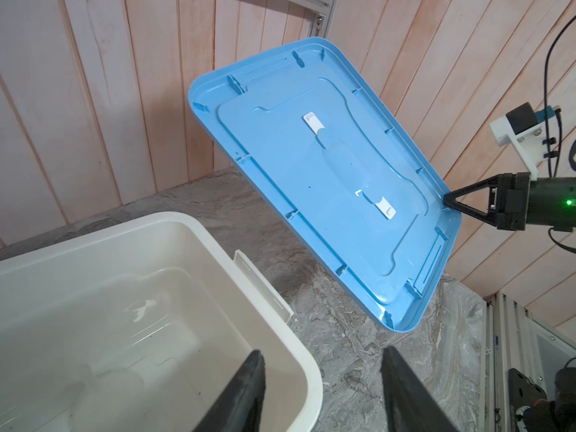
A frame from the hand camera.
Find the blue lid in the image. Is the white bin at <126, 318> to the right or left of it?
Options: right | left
left

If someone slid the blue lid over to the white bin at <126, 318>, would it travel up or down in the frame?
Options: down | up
down

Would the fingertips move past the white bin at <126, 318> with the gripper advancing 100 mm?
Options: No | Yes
No

